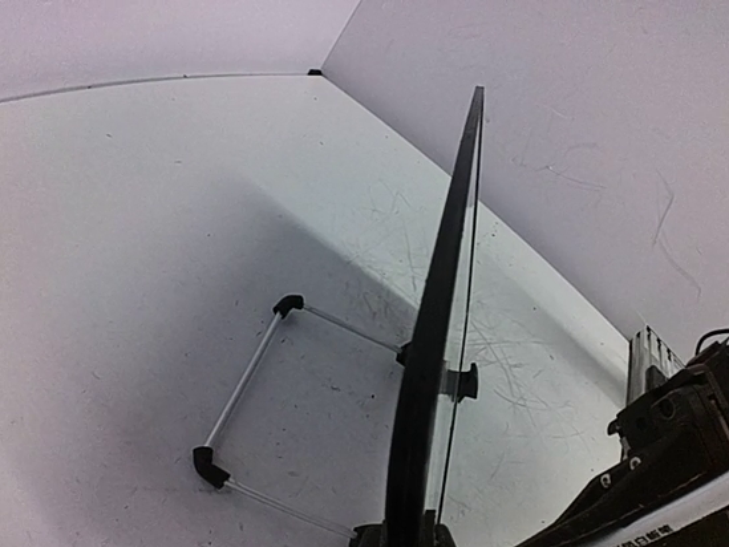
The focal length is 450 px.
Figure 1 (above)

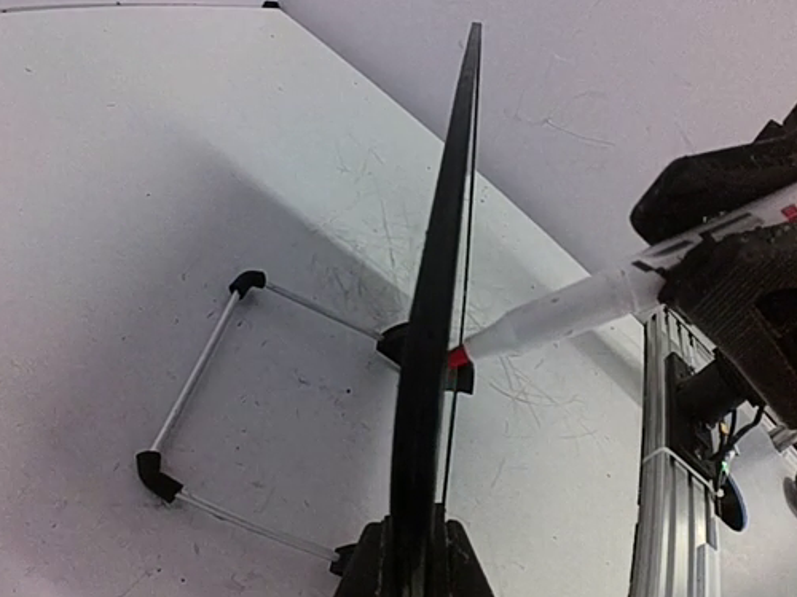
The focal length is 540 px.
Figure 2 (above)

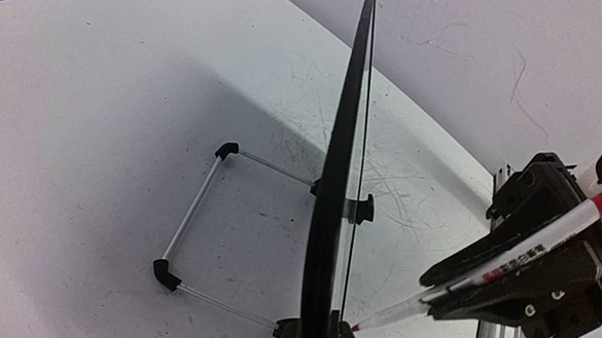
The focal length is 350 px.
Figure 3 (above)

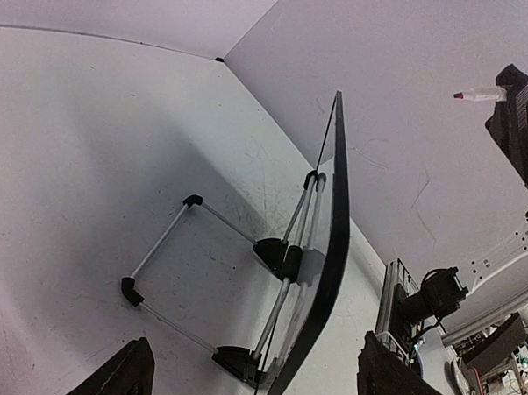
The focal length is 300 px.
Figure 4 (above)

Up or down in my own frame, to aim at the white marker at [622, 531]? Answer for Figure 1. Down.
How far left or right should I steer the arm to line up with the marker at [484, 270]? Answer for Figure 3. Right 7.1 centimetres.
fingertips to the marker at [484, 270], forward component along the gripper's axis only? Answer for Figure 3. About 4.0 centimetres.
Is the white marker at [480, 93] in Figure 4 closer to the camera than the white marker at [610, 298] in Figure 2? Nope.
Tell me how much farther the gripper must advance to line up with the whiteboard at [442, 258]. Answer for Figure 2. About 1.9 centimetres.
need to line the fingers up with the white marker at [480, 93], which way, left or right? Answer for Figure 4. Right.
